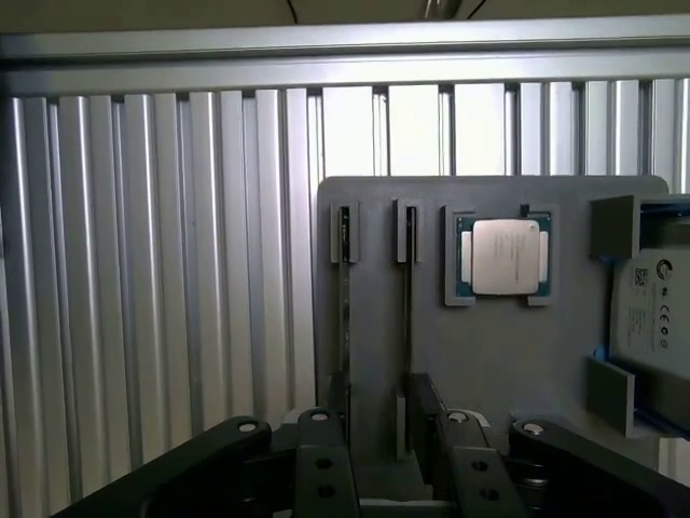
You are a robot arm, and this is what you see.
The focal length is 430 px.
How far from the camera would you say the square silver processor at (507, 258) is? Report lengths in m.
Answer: Approximately 0.24 m.
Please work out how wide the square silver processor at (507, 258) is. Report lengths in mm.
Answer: Approximately 39 mm.
